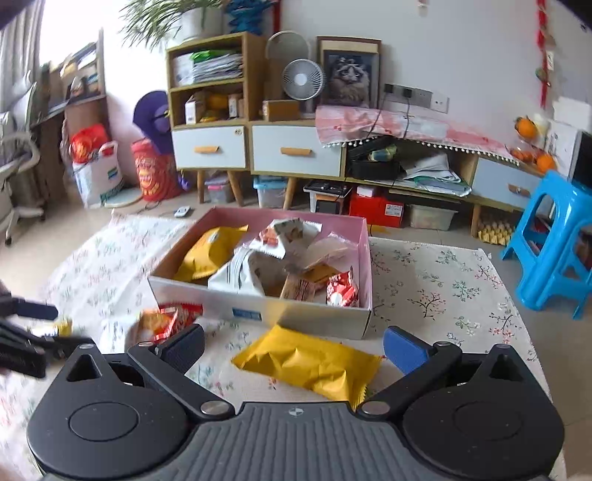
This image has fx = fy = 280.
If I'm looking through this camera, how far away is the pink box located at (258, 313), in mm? Roughly 280 millimeters.
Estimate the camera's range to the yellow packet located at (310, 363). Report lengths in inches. 8 inches or so.
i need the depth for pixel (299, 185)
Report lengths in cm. The camera is 122 centimeters from pixel (299, 185).
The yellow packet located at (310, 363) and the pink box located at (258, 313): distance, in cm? Approximately 9 centimeters.
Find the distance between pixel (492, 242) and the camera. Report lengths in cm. 105 centimeters or so.
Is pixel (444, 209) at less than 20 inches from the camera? No
